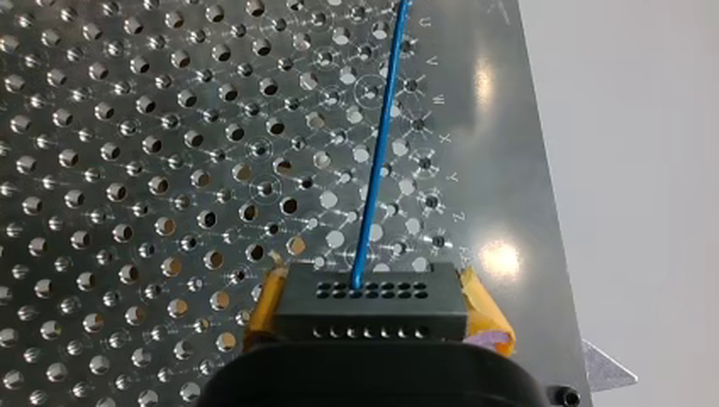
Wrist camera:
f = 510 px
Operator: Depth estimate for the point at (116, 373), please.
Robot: 24 cm
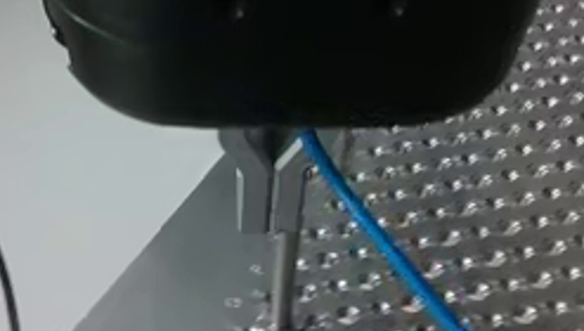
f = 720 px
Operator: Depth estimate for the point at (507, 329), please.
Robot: 30 cm
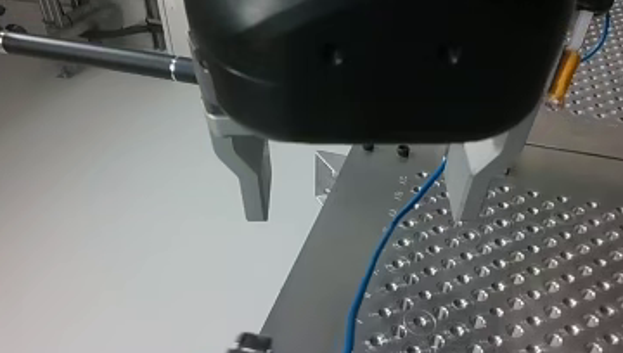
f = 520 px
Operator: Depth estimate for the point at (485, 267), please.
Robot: 33 cm
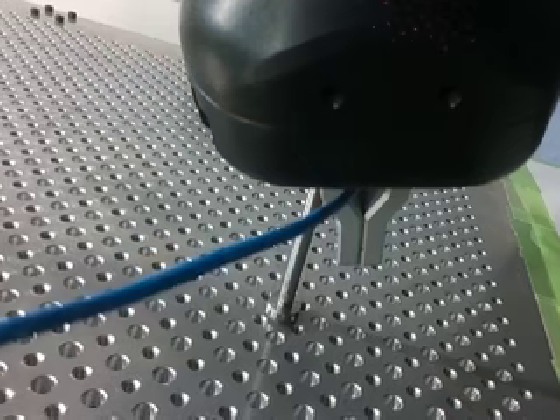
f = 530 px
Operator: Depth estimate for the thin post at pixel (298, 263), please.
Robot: 26 cm
